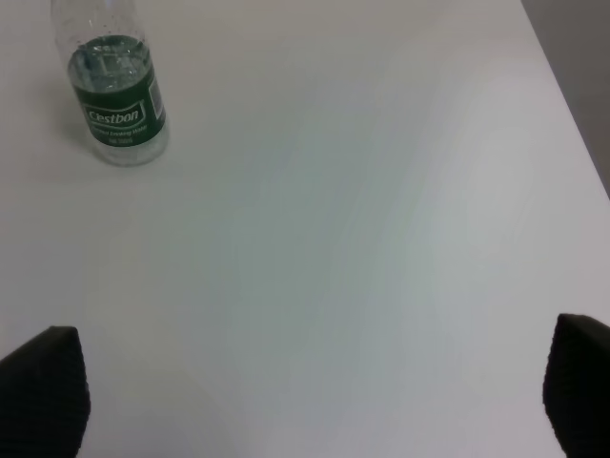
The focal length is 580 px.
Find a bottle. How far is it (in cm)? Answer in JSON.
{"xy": [115, 95], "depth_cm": 38.1}
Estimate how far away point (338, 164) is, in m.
0.46
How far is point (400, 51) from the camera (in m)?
0.56
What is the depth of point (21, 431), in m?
0.09
